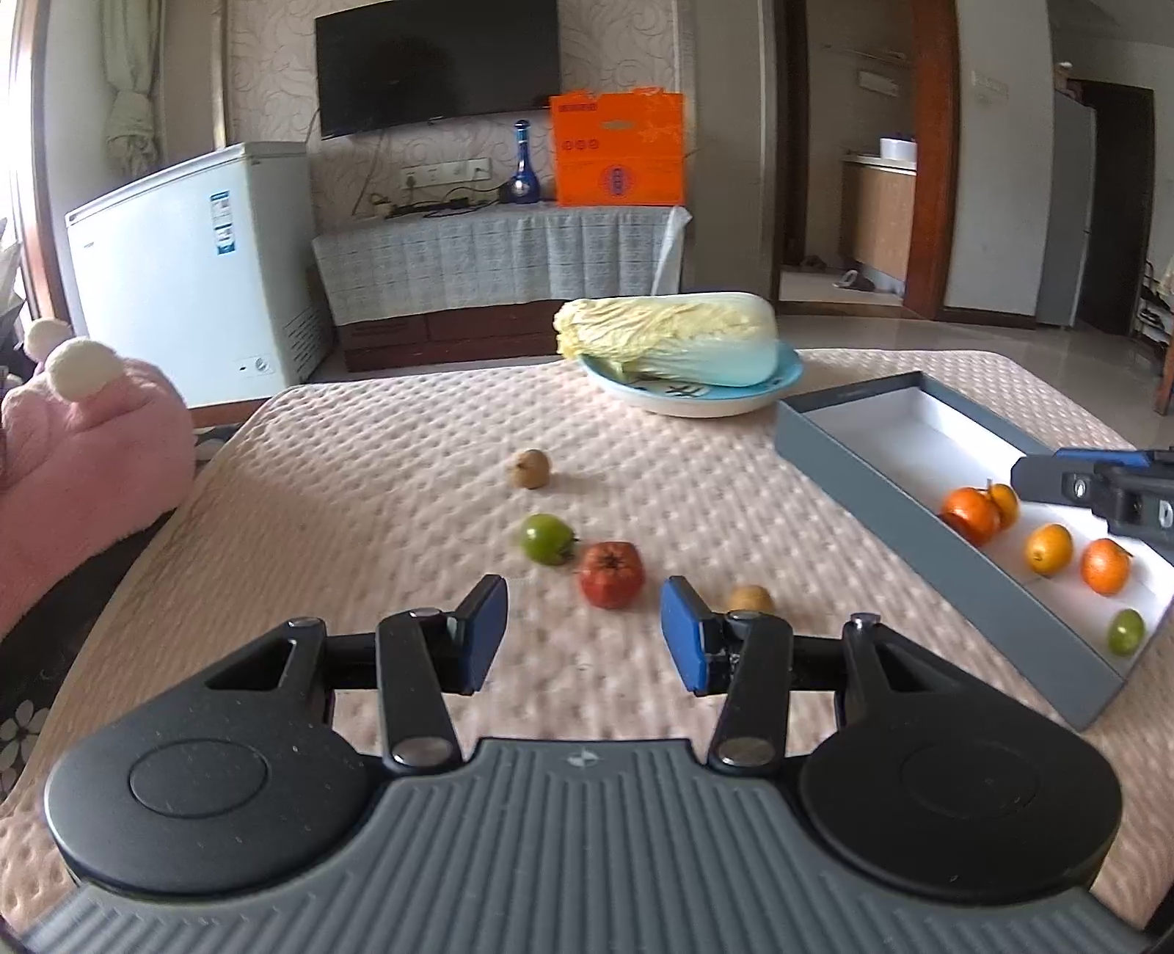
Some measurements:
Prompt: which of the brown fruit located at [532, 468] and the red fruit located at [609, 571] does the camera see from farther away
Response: The brown fruit is more distant.

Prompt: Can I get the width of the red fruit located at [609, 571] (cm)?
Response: About 3.2 centimeters across.

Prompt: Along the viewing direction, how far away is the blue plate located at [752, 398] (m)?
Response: 0.407 meters or so.

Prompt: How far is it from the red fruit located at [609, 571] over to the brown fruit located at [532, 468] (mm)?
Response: Around 121 millimeters.

